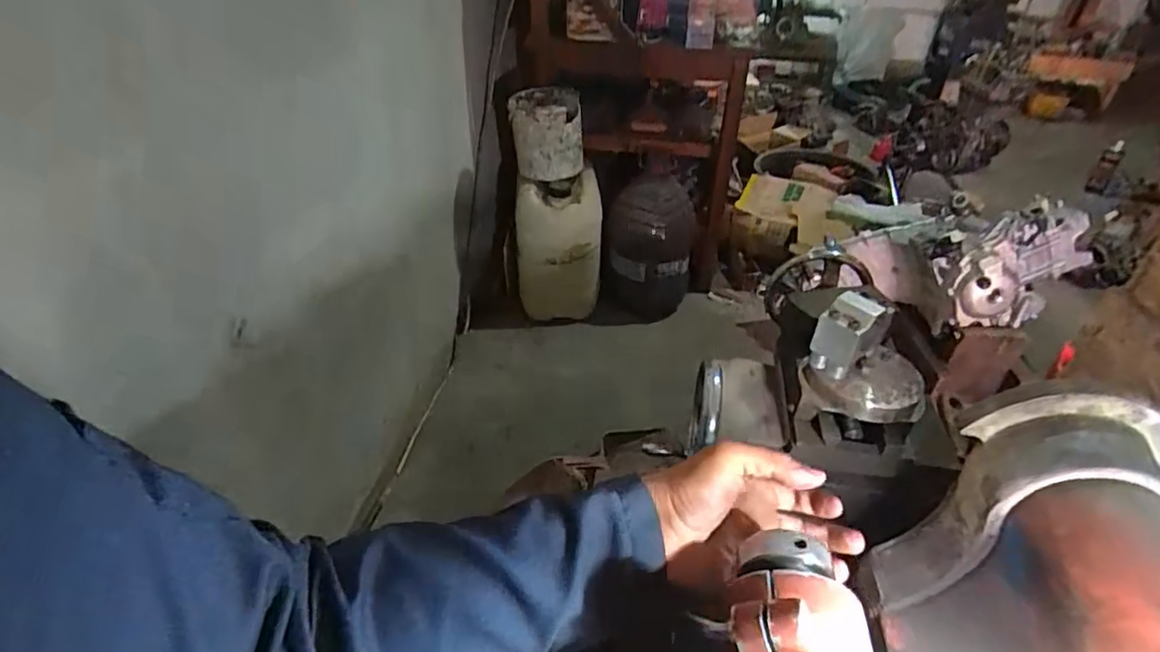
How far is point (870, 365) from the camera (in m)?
0.530
